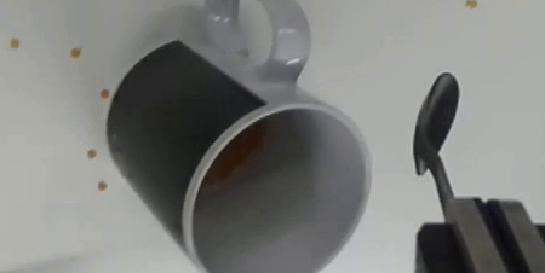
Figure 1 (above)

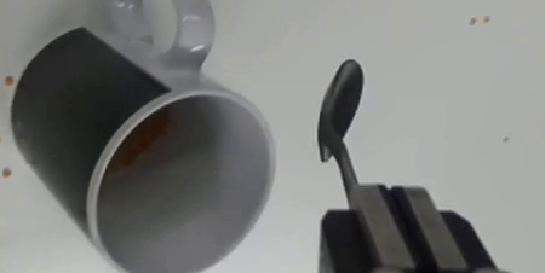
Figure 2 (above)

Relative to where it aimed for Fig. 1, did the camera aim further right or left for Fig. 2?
right
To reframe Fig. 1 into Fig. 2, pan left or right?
right
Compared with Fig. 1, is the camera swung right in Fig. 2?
yes
